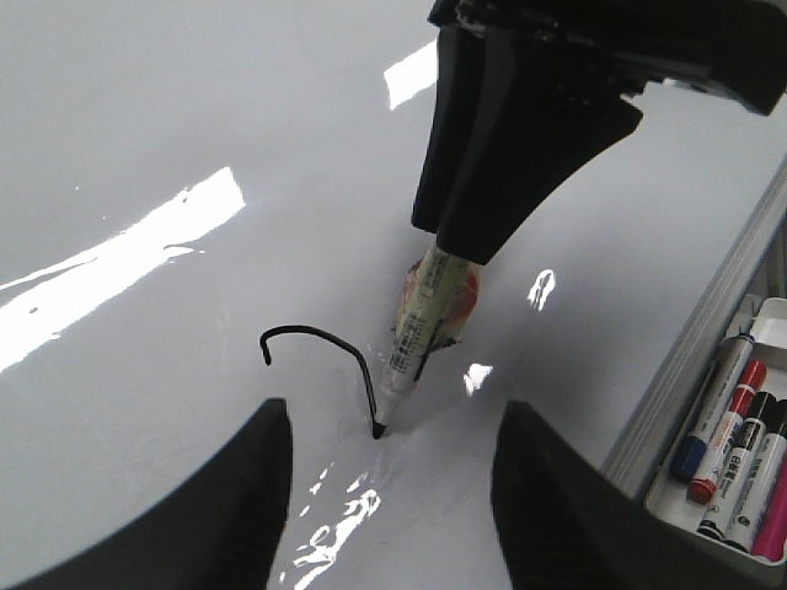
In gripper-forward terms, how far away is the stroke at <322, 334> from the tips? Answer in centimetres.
12.5 centimetres
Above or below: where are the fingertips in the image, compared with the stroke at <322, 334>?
Below
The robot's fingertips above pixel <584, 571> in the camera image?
Yes
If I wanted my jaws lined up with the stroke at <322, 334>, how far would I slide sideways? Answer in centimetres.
Left by 2.7 centimetres
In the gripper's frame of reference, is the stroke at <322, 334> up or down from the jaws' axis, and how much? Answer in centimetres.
Down by 3.9 centimetres
